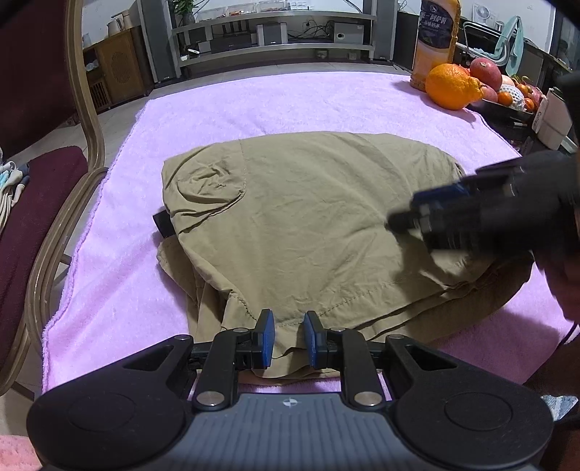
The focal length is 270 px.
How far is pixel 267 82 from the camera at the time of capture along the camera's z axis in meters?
0.455

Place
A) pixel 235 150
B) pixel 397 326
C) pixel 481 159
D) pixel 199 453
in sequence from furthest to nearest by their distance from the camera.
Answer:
pixel 481 159, pixel 235 150, pixel 397 326, pixel 199 453

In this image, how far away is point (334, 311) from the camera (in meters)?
0.147

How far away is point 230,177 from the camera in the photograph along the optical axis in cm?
18.5

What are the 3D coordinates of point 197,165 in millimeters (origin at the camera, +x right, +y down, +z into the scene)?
(-72, -69, 190)

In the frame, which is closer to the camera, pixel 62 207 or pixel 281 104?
pixel 62 207

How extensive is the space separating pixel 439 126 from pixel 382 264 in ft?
1.073

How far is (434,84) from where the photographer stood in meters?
0.374

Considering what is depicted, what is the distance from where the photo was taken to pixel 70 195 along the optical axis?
249mm

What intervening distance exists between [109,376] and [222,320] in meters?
0.092

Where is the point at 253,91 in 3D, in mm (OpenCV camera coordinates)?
(-67, -298, 421)

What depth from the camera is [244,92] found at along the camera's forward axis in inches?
16.62

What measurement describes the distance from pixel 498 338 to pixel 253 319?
17.7 centimetres

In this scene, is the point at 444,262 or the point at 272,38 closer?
the point at 444,262

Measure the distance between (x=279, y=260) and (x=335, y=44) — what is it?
7.523 ft

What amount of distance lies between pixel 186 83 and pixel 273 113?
1.832m

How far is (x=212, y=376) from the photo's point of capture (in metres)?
0.069

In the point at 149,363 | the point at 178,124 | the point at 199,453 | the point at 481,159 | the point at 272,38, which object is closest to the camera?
the point at 199,453

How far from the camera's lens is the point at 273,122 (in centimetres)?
33.6

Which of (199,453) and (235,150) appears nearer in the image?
(199,453)

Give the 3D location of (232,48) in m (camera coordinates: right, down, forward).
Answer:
(-0.459, -1.638, 1.618)

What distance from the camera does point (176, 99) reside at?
0.436m

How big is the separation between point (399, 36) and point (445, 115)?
2.155 metres
